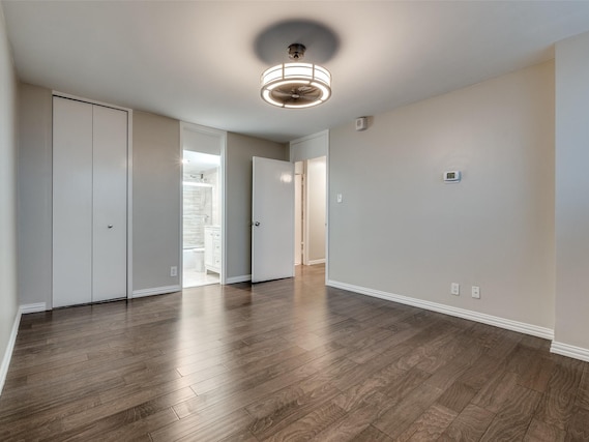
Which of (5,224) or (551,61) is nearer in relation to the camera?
(5,224)

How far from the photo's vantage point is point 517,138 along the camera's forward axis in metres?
2.77

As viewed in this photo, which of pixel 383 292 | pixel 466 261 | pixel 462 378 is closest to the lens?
pixel 462 378

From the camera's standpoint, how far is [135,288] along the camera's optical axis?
3673 mm

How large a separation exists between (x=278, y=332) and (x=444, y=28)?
8.86ft

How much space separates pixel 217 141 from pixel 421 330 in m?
3.84

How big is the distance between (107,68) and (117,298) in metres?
2.59

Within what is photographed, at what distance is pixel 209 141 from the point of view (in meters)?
4.58

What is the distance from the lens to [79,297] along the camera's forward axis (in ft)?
10.8

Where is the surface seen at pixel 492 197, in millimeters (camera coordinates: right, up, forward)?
(1898, 231, 2927)

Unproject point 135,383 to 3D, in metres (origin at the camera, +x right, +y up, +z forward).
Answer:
(-0.99, -1.01, 1.79)

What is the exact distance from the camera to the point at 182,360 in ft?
6.85

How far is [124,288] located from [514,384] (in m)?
3.91

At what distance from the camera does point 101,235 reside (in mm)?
3430

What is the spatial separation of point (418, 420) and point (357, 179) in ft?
9.96

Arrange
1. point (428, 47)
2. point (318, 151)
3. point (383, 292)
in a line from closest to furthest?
point (428, 47), point (383, 292), point (318, 151)

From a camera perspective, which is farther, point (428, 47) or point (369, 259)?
point (369, 259)

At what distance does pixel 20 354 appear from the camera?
2088 millimetres

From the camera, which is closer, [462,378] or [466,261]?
[462,378]

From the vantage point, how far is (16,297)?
2633 mm

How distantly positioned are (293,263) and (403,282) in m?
2.06

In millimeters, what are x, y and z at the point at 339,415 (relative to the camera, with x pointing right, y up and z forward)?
(229, -1018, 1553)

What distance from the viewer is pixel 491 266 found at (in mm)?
2949
